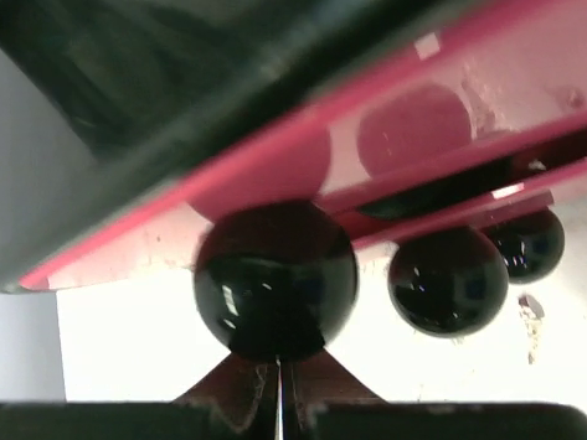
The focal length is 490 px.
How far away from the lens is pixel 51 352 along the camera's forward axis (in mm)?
636

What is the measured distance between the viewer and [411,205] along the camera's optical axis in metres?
0.114

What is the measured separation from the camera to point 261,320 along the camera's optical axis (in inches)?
3.08

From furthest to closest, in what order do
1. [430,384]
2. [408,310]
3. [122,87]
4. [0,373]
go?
[0,373], [430,384], [408,310], [122,87]

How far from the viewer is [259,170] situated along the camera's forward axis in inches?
2.60

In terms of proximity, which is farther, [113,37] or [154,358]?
[154,358]

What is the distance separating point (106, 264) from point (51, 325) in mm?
609

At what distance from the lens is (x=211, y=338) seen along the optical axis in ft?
1.190

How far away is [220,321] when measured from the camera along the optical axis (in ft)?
0.265

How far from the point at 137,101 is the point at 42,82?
33 millimetres

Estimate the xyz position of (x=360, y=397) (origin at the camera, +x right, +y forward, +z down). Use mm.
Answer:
(11, 77, 29)

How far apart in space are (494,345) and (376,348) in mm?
64

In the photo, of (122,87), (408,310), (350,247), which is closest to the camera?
(122,87)

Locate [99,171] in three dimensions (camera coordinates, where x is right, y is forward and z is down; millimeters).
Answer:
(-28, 71, -7)

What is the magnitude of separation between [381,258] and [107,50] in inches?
7.96

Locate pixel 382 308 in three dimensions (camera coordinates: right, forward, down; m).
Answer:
(0.047, 0.253, 0.046)

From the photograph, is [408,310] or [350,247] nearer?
[350,247]

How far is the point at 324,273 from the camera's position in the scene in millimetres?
80

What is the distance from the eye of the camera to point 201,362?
374 millimetres

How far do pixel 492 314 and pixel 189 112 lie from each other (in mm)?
100

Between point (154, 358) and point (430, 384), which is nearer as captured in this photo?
point (430, 384)

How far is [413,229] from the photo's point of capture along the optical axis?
0.387ft

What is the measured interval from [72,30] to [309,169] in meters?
0.043
